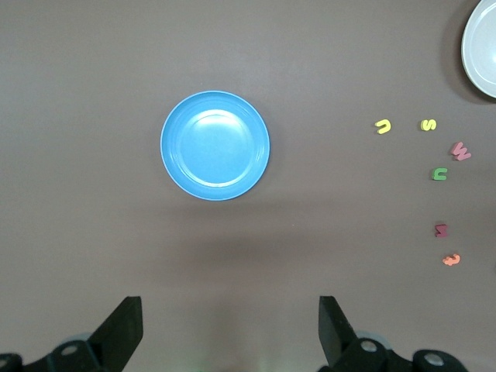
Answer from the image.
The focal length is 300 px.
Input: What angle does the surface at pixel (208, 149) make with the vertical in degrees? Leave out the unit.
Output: 88
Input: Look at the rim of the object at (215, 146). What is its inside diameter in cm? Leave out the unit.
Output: 18.5
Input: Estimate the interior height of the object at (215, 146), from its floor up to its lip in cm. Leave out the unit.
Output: 1.8
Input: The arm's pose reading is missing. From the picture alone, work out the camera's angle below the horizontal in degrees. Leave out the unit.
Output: 80
